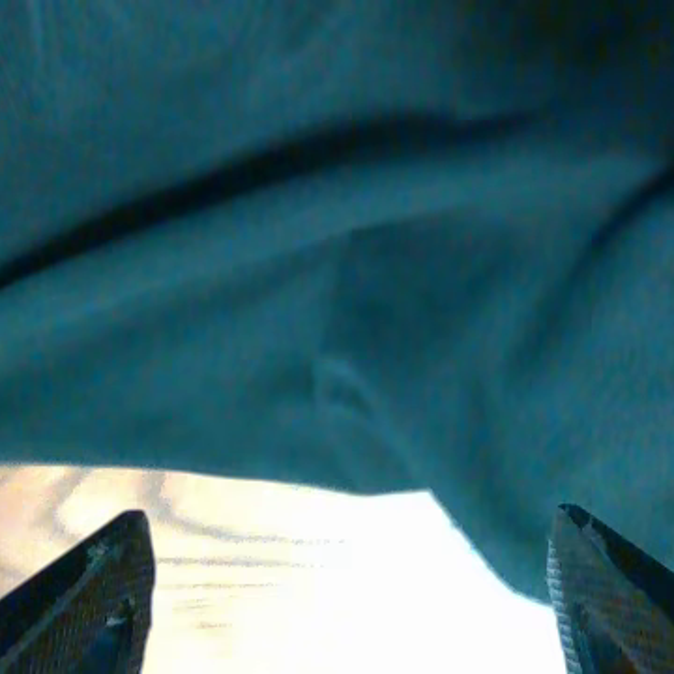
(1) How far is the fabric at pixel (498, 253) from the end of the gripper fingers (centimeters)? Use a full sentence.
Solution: From the end effector fingertips to the fabric at pixel (498, 253) it is 12.9 centimeters.
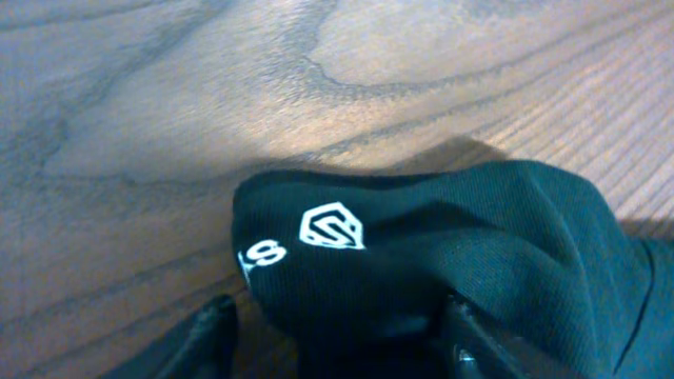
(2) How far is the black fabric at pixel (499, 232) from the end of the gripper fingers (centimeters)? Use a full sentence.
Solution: From the end effector fingertips to the black fabric at pixel (499, 232) it is 5.1 centimeters.
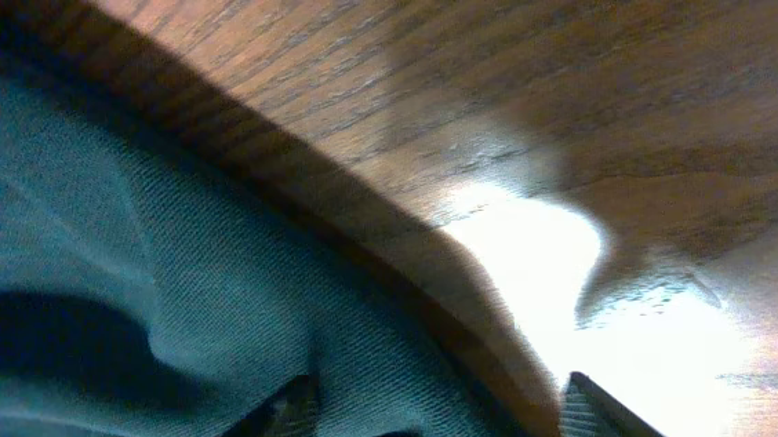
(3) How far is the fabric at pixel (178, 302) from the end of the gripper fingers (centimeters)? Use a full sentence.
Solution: From the end effector fingertips to the fabric at pixel (178, 302) it is 6.6 centimeters.
